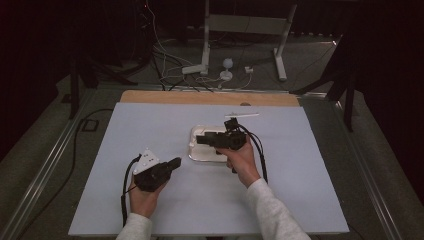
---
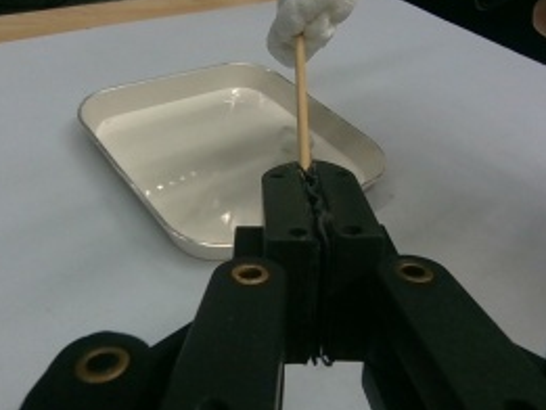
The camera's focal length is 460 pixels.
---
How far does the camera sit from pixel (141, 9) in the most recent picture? Looks like 47 centimeters.
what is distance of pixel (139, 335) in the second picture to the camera Somewhere near 19 centimeters.
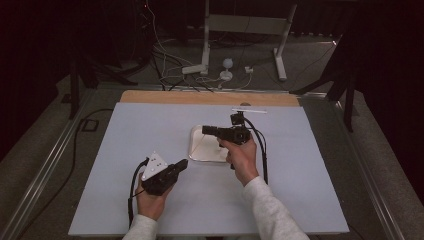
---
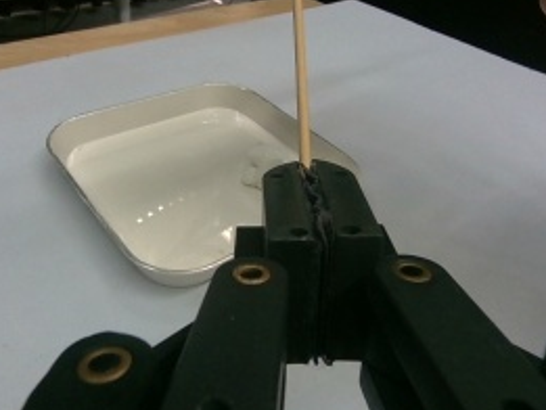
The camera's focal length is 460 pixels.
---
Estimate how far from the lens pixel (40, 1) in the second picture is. 178 centimeters, roughly.
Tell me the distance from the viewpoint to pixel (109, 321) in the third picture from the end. Looks like 19 centimeters.
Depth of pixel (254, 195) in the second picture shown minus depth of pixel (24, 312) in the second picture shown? Something like 7 centimeters.
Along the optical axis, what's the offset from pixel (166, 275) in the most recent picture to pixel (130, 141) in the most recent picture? Roughly 9 centimeters farther from the camera.
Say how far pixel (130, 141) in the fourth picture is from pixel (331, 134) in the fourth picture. The distance is about 15 centimeters.
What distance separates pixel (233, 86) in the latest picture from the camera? I'd estimate 34 centimeters.
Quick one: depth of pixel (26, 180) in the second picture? Around 24 centimeters.
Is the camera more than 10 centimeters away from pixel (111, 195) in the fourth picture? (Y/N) Y
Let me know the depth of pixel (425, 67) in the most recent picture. 46 centimeters or so.
